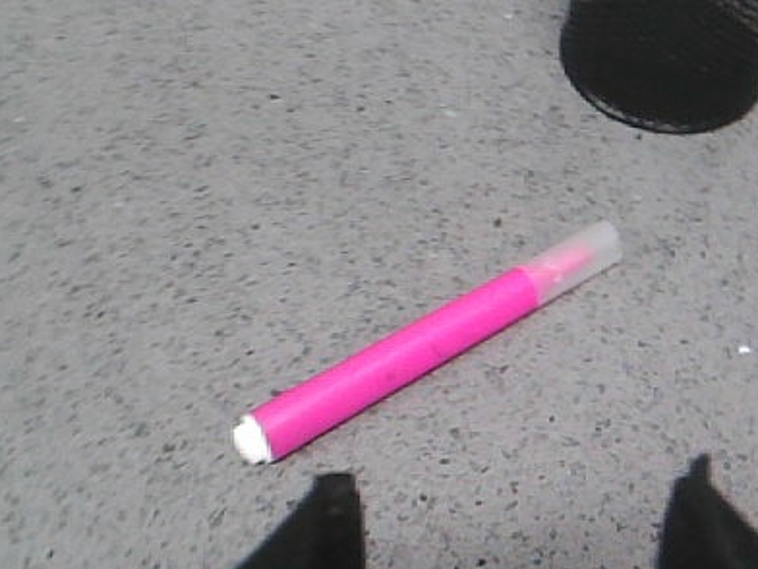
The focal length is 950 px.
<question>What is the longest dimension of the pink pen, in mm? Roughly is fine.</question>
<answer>136</answer>
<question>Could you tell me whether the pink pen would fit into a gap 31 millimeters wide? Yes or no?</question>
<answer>yes</answer>
